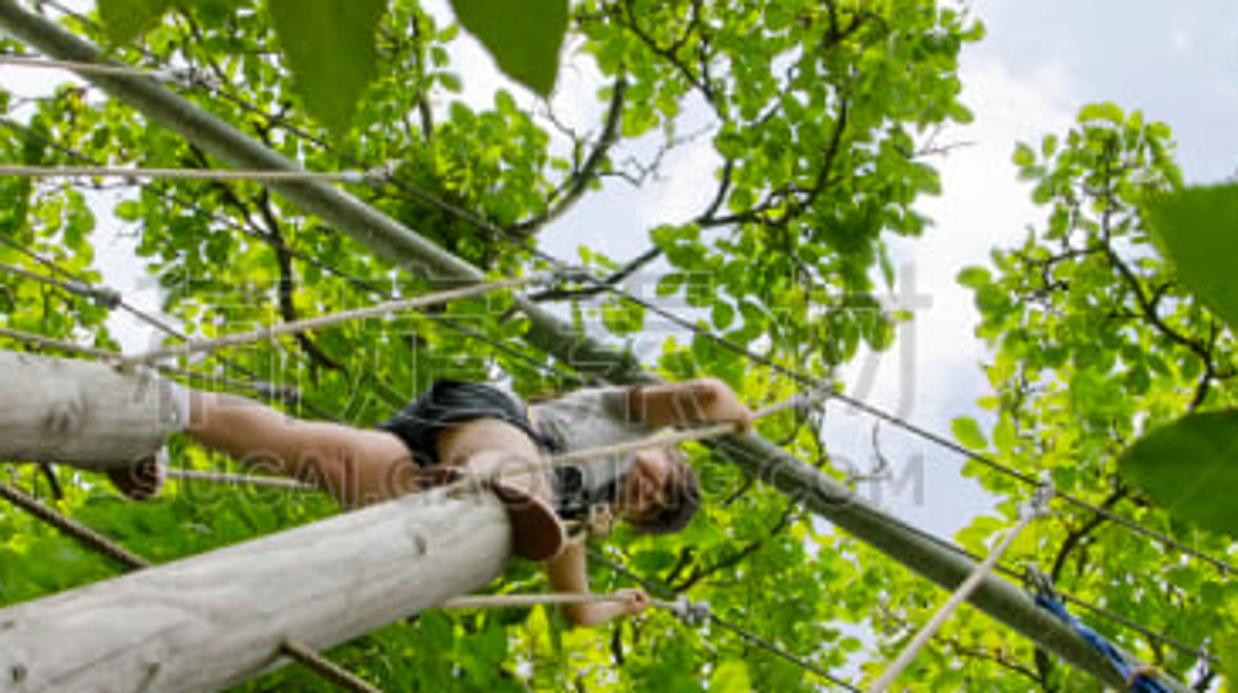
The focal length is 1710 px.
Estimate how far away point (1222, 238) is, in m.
1.286
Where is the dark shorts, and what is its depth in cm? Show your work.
Location: (454, 414)
Endpoints: (380, 424), (525, 407)
Span in the image = sqrt((525 - 380)^2 + (424 - 407)^2) = 146 px
True span ≈ 31.3 cm
Distance from the camera = focal length * true span / span in the image = 1710 * 31.3 / 146 = 366.6 cm
